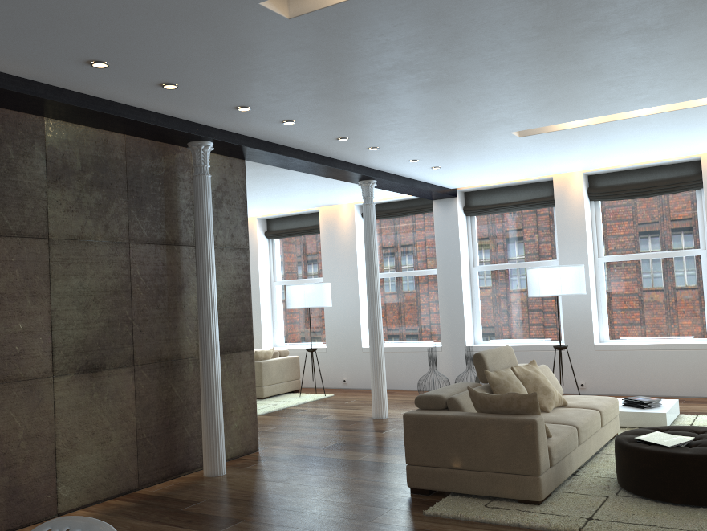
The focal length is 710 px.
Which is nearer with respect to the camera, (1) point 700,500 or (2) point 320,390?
(1) point 700,500

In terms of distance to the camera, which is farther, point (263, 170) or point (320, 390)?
point (320, 390)

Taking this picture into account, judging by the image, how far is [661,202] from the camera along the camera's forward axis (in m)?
9.57

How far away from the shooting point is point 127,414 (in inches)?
223

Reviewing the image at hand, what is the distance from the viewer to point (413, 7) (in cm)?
386

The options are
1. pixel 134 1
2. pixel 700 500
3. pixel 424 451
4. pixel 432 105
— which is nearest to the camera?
pixel 134 1

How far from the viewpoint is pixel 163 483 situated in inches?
233

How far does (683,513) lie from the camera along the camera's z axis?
4.44 meters

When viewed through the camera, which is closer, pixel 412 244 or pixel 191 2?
pixel 191 2

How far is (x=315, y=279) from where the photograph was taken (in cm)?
1238

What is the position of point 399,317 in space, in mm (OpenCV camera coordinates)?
(739, 844, 11532)

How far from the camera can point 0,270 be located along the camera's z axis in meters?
4.81

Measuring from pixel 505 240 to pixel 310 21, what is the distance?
723 cm

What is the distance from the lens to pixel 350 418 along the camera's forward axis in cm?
868

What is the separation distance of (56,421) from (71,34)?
274 centimetres

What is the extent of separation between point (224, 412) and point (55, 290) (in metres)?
2.12

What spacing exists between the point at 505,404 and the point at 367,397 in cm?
574

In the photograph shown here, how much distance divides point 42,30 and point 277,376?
7.77 meters

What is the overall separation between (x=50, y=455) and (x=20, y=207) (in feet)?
5.83

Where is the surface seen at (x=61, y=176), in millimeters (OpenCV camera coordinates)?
(-2190, -668, 5283)

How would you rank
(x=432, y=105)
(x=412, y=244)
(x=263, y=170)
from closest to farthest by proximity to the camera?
(x=432, y=105)
(x=263, y=170)
(x=412, y=244)

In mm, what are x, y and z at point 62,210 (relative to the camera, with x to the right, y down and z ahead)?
(-2176, -415, 5277)

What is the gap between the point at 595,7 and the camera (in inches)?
158
